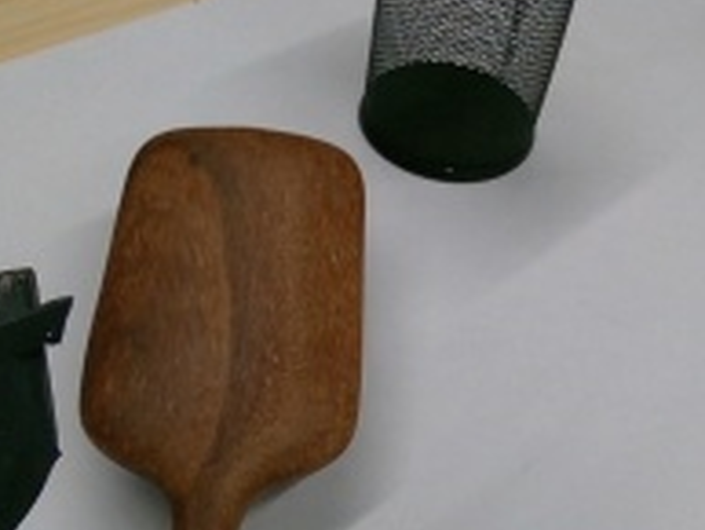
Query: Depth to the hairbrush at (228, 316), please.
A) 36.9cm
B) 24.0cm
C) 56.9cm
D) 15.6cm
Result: B
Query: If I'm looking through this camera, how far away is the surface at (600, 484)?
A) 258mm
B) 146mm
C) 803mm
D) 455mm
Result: A
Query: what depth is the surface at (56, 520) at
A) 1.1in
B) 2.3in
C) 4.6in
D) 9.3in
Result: D
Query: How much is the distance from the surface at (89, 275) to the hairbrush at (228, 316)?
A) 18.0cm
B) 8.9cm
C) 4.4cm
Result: B
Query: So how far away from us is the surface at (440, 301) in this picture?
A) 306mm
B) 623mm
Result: A
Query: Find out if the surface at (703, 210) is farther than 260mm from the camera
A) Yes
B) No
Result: A
